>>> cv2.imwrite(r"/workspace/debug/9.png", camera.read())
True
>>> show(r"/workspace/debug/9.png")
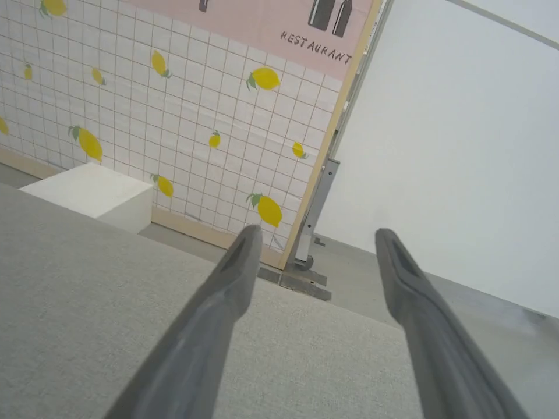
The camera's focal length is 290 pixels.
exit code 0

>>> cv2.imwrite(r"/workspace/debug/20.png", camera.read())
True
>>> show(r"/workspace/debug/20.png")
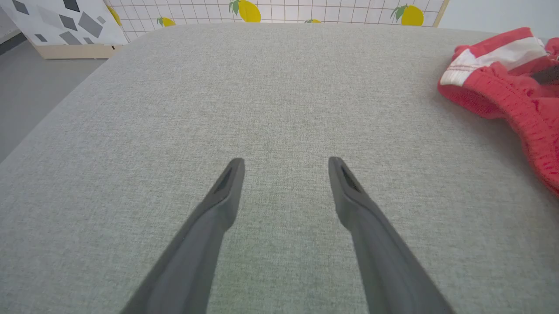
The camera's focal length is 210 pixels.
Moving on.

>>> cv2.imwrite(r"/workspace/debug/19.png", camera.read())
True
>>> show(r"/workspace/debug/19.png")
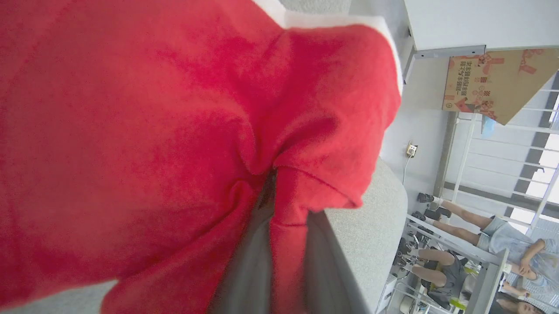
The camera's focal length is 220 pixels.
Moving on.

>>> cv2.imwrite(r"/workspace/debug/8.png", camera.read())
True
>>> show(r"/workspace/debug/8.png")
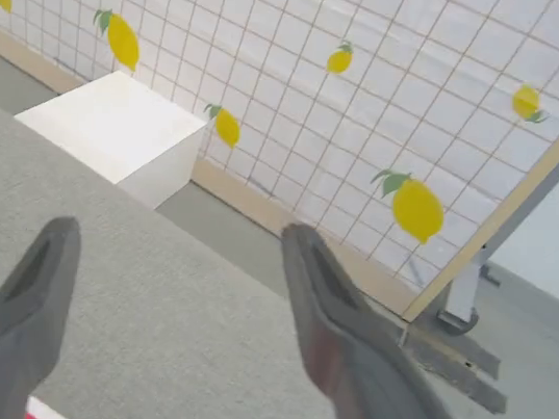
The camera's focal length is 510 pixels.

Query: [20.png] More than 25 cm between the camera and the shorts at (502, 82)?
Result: no
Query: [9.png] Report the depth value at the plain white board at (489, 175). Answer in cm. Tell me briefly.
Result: Approximately 84.5 cm.
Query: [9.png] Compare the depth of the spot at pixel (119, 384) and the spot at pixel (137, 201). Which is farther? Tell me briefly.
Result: Probably the spot at pixel (137, 201).
